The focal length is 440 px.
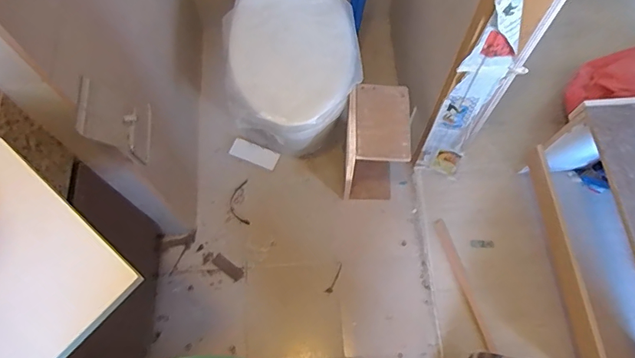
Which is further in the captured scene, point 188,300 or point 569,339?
point 188,300

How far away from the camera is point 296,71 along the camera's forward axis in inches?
49.56

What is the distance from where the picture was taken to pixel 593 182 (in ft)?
4.81

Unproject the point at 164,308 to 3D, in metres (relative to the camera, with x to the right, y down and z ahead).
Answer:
(-0.489, 0.413, 1.398)

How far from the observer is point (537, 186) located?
1.44m

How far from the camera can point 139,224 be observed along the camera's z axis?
1.25m

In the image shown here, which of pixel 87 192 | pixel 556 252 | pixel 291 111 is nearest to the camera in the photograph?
pixel 87 192

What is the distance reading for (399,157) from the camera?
1.18 m

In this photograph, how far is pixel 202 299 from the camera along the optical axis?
1.42 meters

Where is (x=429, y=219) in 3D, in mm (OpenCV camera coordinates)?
(376, 136, 1473)

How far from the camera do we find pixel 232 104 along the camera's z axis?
1212mm

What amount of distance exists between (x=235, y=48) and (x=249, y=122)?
0.22m

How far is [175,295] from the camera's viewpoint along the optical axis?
1414mm

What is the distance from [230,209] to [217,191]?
0.08 meters

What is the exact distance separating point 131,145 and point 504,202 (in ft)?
3.86

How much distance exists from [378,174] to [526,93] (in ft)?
2.03

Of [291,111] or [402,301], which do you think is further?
[402,301]

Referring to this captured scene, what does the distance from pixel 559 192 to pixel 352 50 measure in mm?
904

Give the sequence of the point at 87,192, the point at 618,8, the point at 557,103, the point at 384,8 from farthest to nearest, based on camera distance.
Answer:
the point at 618,8 → the point at 384,8 → the point at 557,103 → the point at 87,192

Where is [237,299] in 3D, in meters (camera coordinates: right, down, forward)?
(-0.262, 0.395, 1.430)

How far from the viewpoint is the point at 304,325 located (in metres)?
1.39

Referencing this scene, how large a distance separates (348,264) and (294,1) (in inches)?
33.17

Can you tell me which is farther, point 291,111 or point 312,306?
point 312,306
